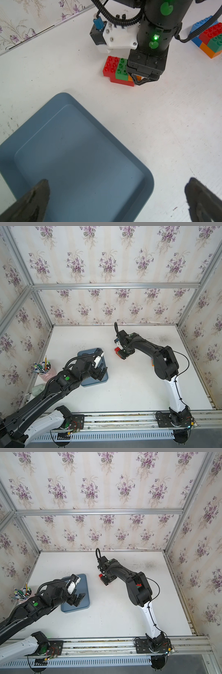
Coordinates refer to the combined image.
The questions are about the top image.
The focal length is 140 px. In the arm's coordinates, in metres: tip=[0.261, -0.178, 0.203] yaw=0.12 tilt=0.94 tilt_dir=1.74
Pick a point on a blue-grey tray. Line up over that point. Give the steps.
Blue-grey tray: pixel (72, 156)
Spot straight below the gripper: (125, 182)
Error right in the picture ≈ -0.112 m
Error up in the picture ≈ 0.046 m
Picture right, in the arm's axes = (cos(yaw), sin(yaw)) = (cos(0.12), sin(0.12)) = (0.993, 0.120)
Picture up, in the arm's axes = (-sin(yaw), cos(yaw)) = (-0.120, 0.993)
Move = error right · picture right + error up · picture up = -0.112 · (0.993, 0.120) + 0.046 · (-0.120, 0.993) = (-0.117, 0.032) m
New position = tip + move = (0.261, -0.178) + (-0.117, 0.032) = (0.144, -0.146) m
Length of the move = √((-0.117)² + 0.032²) = 0.121 m
Already lined up (within 0.02 m)? 0.121 ≥ 0.02, so no
